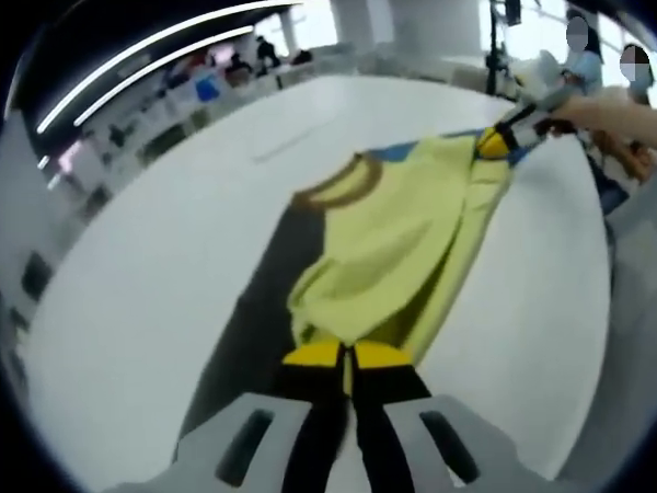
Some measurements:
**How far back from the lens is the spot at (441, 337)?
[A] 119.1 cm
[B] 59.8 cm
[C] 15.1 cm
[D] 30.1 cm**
C

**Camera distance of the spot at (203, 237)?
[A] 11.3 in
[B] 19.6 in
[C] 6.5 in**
A

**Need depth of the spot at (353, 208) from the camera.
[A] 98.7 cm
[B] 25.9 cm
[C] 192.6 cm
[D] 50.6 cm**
B

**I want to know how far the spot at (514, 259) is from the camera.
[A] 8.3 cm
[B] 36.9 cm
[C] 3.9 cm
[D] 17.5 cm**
D

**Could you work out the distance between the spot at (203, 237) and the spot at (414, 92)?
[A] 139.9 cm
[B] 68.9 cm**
B

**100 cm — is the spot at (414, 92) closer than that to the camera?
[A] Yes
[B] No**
A

